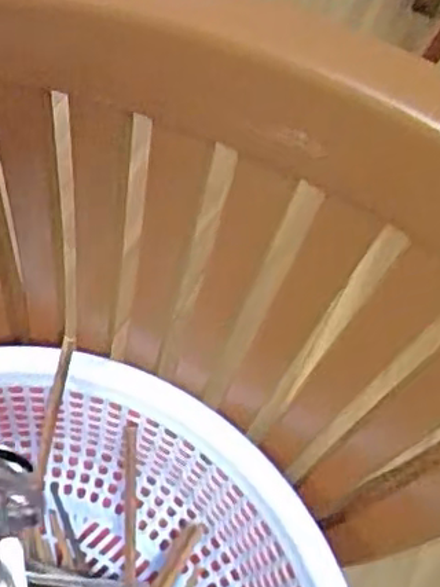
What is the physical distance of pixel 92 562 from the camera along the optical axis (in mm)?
634

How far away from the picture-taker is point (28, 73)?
0.349 meters

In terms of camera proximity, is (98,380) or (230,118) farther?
(98,380)

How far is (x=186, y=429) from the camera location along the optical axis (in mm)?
550

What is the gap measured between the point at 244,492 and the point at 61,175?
0.842 ft

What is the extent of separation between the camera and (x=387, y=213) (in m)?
0.347

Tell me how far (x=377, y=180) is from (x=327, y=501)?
0.304m

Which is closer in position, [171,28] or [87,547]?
[171,28]

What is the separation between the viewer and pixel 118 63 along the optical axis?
13.20 inches

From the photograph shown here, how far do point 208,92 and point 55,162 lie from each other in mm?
124

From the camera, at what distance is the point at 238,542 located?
0.600 metres

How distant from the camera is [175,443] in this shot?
1.890 feet

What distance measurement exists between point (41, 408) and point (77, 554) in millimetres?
142

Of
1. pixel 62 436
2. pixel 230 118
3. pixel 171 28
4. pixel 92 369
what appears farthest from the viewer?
pixel 62 436

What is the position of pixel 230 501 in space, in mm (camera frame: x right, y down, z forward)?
(5, 148, 582)

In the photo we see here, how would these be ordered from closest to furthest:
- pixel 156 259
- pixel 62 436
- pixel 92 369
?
1. pixel 156 259
2. pixel 92 369
3. pixel 62 436

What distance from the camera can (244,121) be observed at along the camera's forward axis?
33.9cm

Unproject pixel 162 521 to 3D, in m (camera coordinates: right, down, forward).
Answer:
(-0.048, 0.183, 0.648)

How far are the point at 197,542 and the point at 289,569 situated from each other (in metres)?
0.103

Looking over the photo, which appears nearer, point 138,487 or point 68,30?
point 68,30

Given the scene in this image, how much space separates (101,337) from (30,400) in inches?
2.71

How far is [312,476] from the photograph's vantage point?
567mm

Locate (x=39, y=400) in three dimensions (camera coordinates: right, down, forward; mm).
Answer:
(-132, 77, 563)
